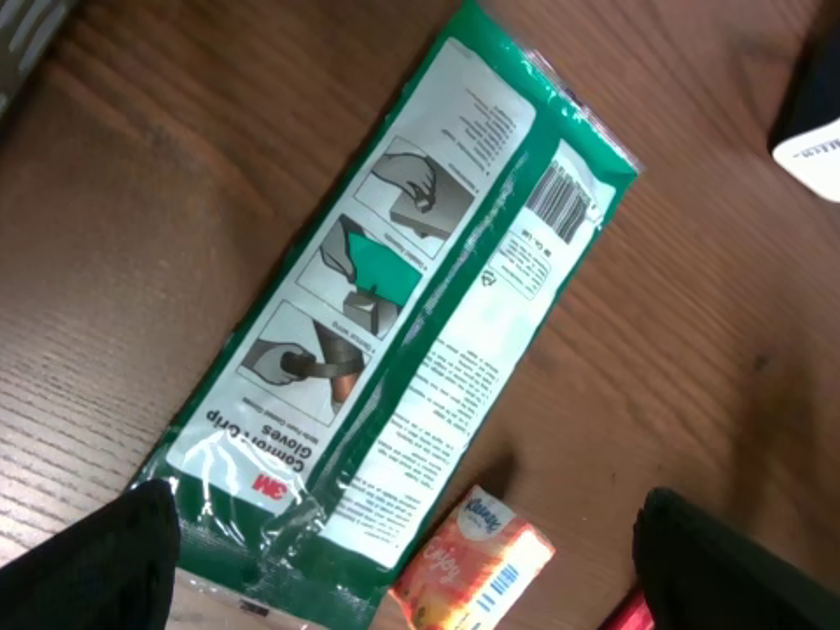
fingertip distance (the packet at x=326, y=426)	18 centimeters
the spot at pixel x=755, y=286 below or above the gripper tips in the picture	above
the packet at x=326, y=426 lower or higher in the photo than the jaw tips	higher
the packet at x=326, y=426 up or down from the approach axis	down
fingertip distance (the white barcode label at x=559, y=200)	25 centimeters
